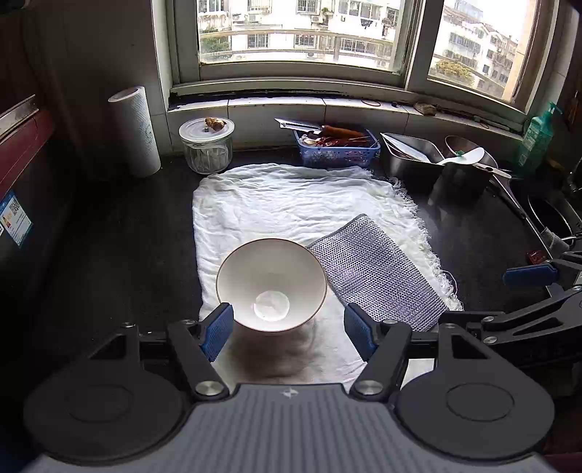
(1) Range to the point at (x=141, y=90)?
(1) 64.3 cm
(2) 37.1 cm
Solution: 2
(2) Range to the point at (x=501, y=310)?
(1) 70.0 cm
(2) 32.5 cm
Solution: 2
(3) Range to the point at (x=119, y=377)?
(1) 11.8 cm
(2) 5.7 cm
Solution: 2
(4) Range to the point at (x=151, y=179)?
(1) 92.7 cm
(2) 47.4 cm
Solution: 2
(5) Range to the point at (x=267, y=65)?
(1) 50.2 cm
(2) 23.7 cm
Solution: 1
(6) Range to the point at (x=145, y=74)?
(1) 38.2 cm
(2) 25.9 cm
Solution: 1
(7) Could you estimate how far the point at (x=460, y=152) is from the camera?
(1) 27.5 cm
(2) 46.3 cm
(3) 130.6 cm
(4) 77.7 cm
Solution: 2
